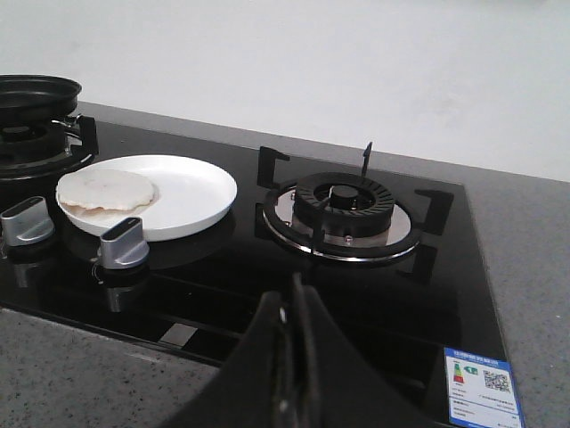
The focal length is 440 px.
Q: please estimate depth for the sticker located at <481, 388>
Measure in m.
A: 0.300
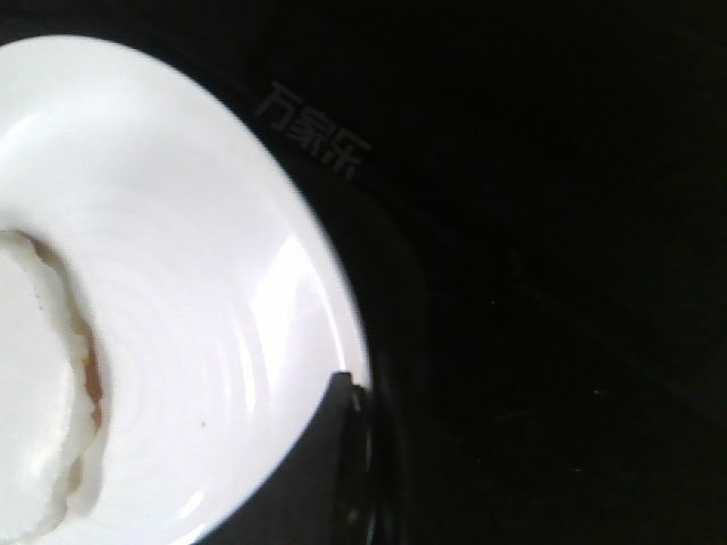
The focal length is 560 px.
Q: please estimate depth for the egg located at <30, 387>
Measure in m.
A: 0.161
